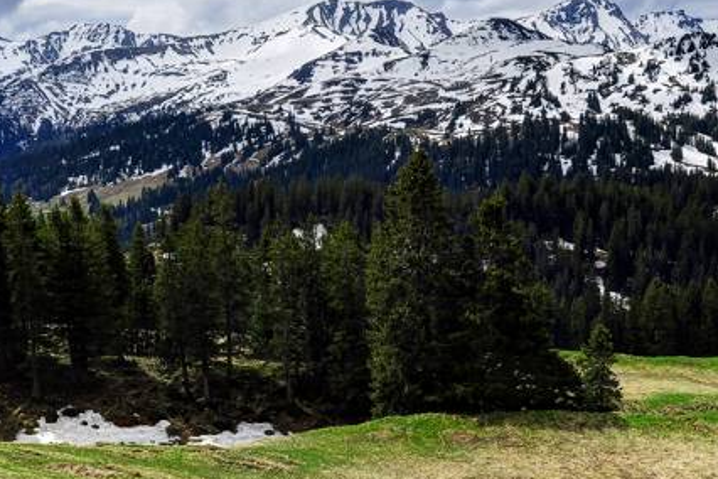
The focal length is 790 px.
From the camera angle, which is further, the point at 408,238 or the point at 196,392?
the point at 196,392

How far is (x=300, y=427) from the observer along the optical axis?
65236 mm

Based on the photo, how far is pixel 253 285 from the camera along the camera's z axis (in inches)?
3091

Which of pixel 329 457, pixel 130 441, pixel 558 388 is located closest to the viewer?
pixel 329 457

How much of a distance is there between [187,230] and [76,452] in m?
39.8

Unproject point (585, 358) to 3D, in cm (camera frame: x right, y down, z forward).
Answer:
(1509, 791, 5052)

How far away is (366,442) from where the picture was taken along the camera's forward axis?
42309 millimetres

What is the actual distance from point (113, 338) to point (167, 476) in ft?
140

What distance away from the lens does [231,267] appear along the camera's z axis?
7388cm

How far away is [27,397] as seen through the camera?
209ft

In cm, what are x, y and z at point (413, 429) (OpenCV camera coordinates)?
(318, 1091, 4442)

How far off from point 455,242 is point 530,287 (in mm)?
5944

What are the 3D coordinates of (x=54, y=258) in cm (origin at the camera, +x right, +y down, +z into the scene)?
(-2451, 176, 6750)

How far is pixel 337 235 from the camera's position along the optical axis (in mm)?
75071

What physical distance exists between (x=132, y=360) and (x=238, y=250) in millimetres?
15224

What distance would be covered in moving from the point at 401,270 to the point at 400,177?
653cm

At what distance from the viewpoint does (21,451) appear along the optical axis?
3553 centimetres

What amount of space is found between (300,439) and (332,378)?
89.0 feet

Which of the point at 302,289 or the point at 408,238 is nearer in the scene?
the point at 408,238

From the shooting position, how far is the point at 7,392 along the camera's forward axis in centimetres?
6436

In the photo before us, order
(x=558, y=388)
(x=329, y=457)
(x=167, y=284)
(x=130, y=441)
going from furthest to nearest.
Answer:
(x=167, y=284), (x=130, y=441), (x=558, y=388), (x=329, y=457)

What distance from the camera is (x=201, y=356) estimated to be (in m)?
70.3

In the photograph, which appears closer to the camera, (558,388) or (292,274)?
(558,388)
